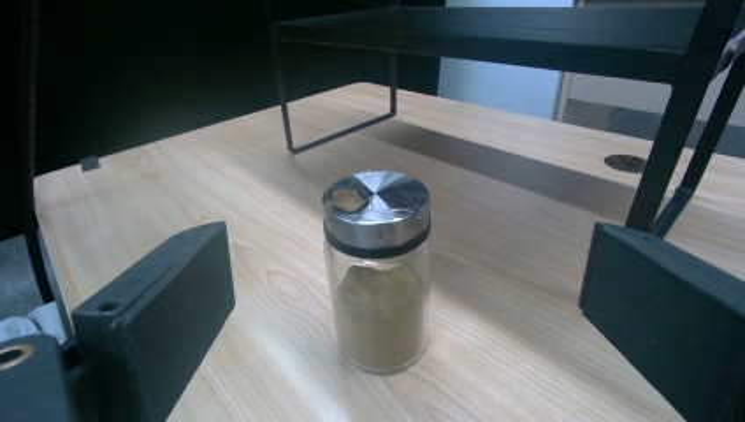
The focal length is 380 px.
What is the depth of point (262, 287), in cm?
36.8
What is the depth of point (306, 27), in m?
0.47
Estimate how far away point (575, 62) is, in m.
0.26
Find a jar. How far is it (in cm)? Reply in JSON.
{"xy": [376, 201], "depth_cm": 23.6}
